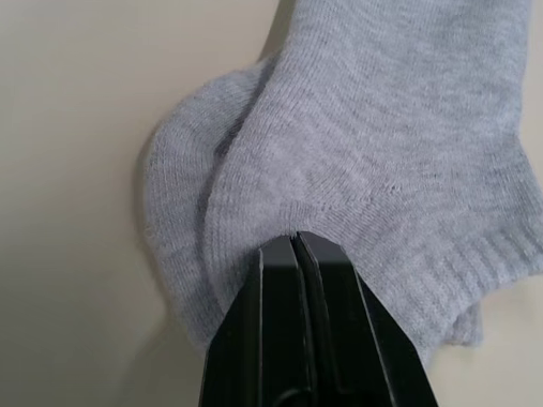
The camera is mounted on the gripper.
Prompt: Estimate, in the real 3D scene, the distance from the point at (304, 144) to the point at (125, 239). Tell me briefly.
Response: The vector from the point at (304, 144) to the point at (125, 239) has a length of 4.9cm.

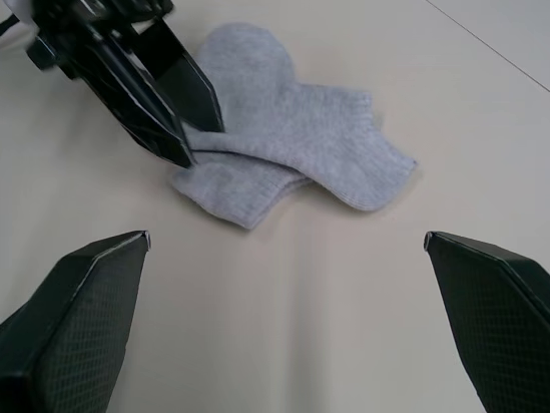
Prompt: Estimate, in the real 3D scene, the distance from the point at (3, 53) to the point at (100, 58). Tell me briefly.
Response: The vector from the point at (3, 53) to the point at (100, 58) has a length of 18.4cm.

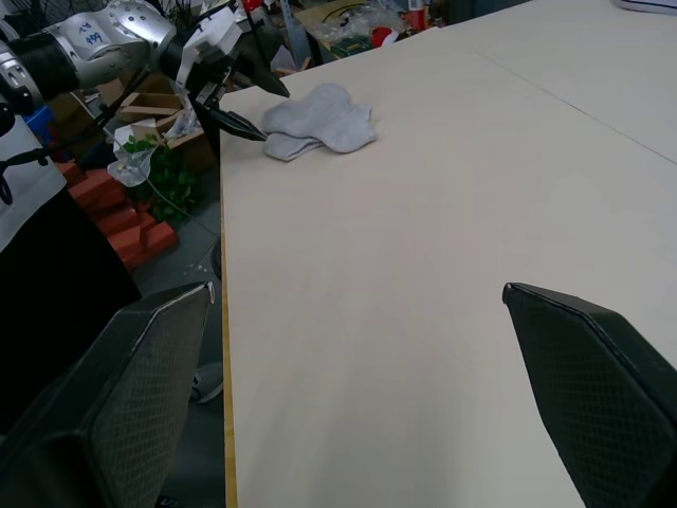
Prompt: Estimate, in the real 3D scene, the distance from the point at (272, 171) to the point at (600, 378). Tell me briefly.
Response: The vector from the point at (272, 171) to the point at (600, 378) has a length of 43.1cm.

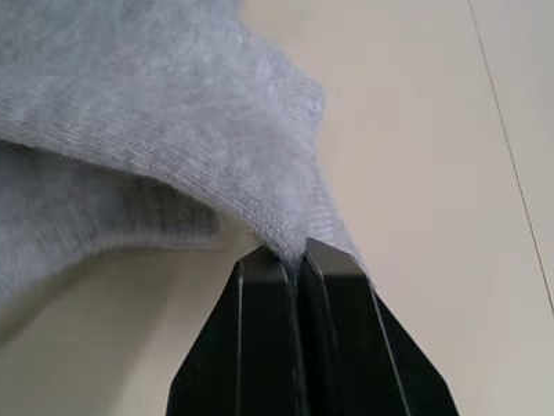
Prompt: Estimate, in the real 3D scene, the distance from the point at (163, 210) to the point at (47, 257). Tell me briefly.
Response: The vector from the point at (163, 210) to the point at (47, 257) has a length of 2.5cm.

